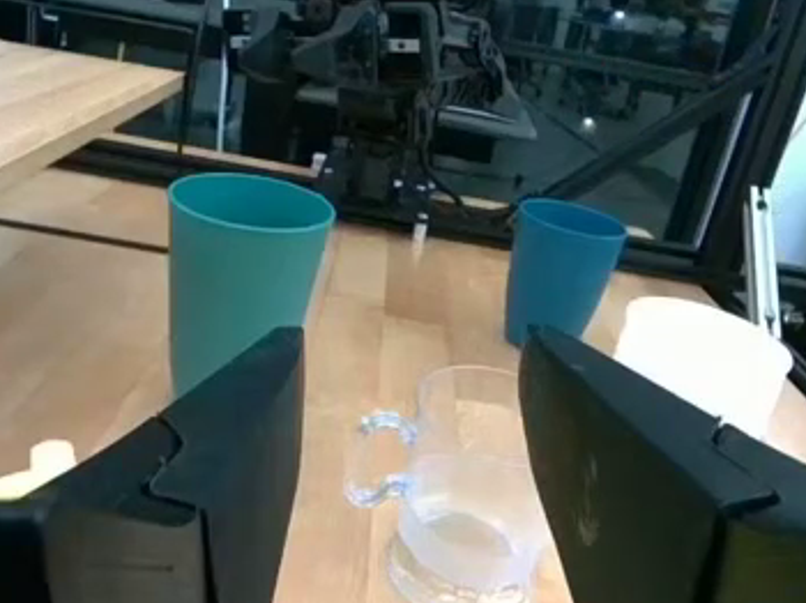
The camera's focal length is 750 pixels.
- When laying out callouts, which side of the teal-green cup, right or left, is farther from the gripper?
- left
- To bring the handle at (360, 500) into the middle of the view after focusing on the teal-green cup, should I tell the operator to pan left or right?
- right
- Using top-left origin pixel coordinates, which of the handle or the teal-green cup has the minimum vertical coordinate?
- the teal-green cup
